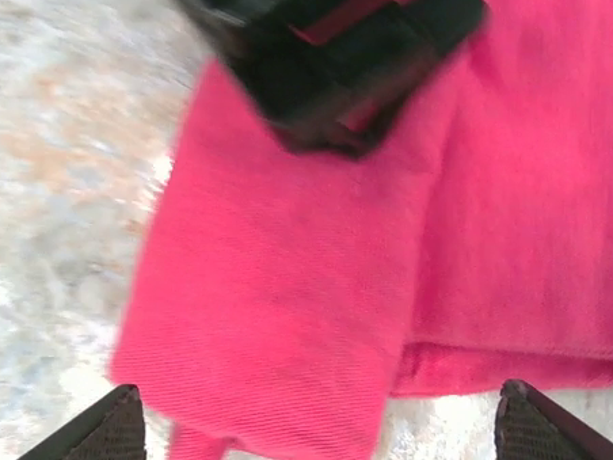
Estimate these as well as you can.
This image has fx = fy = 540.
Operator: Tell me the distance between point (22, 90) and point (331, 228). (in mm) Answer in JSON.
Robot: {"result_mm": 164}
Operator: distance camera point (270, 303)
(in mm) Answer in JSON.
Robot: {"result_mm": 187}
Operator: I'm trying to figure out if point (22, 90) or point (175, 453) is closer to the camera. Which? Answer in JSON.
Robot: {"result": "point (175, 453)"}
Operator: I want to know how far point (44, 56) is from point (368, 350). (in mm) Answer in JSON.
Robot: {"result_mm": 202}
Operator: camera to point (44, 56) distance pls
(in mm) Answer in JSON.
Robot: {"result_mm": 250}
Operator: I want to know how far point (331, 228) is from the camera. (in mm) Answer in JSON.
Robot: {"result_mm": 195}
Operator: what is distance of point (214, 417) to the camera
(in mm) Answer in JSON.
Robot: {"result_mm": 178}
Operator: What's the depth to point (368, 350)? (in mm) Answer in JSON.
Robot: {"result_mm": 188}
